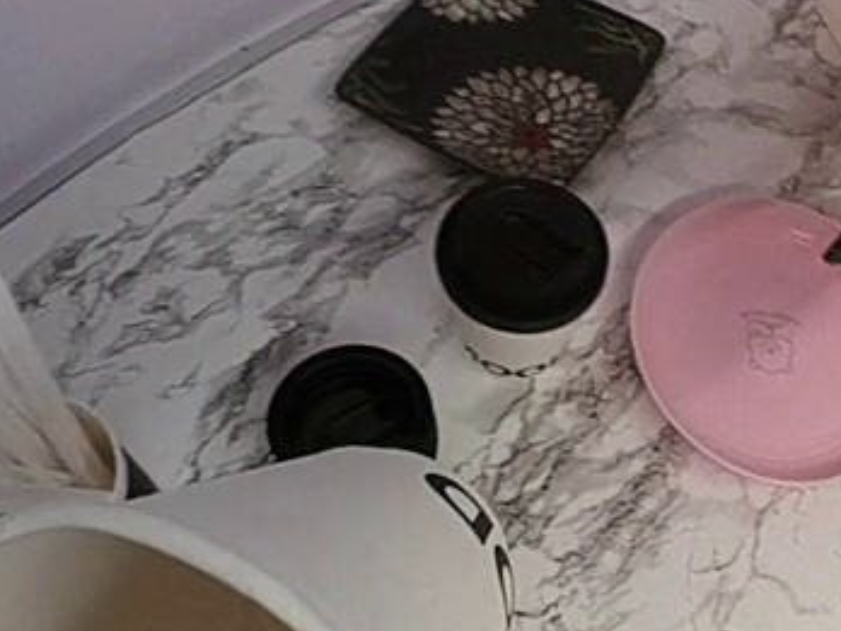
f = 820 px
Does the width of the black lid at x=523, y=252 exceed 150 millimeters?
[A] No
[B] Yes
-> A
Which is closer to where the photo was taken from, the pink plate or the black flowered dish?
[A] the pink plate
[B] the black flowered dish
-> A
